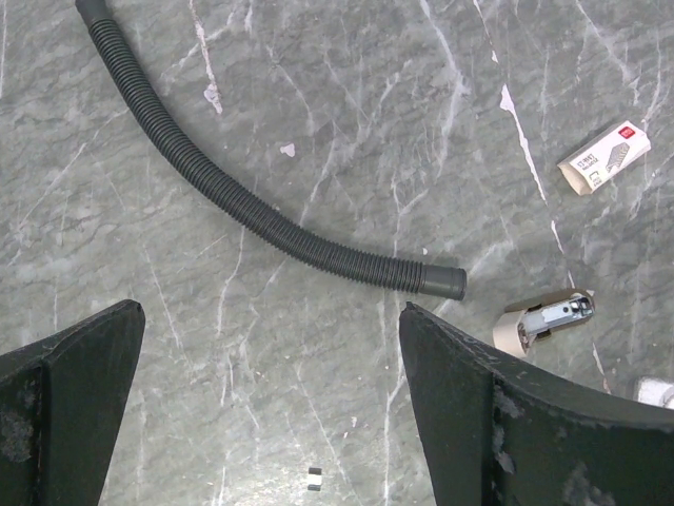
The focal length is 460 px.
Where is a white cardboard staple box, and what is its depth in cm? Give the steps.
Location: (621, 144)
Endpoints: (594, 140), (618, 173)
Apparent size = sqrt((618 - 594)**2 + (173 - 140)**2) = 41 px
Physical size ~ 3.0 cm
Distance from the camera = focal length * physical size / apparent size = 460 * 3.0 / 41 = 33.7 cm
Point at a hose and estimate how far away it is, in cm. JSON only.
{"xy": [382, 271], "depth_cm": 34.0}
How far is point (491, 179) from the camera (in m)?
0.359
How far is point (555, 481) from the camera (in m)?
0.063
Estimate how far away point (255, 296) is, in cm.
36.9
